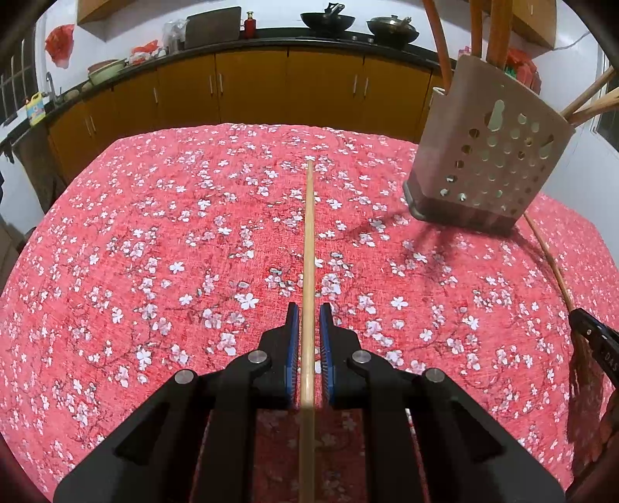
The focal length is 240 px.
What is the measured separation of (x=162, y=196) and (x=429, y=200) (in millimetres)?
237

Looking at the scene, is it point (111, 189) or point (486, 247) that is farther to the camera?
point (111, 189)

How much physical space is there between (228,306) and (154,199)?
0.140 metres

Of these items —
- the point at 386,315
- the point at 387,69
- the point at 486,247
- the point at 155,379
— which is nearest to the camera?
the point at 155,379

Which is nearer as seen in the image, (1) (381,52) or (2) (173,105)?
(1) (381,52)

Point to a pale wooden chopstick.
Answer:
(308, 231)

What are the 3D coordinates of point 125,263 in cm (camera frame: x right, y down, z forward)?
(-13.7, 0.9, 14.0)

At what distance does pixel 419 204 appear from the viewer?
18.5cm

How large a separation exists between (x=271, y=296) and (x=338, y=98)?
49.32 inches

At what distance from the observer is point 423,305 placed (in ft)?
0.451

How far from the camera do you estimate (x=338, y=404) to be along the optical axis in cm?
6.2

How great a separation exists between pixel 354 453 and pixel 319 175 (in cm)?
21.7

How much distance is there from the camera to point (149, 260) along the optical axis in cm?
14.3

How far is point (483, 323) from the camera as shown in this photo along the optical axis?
0.420 ft

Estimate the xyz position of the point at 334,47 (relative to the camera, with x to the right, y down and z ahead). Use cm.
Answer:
(12.2, -99.0, 83.9)

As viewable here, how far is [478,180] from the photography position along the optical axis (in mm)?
151

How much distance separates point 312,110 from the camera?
3.675ft

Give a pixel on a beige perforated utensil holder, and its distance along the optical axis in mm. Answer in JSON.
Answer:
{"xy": [491, 154], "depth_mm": 130}

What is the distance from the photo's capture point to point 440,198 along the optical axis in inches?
6.80
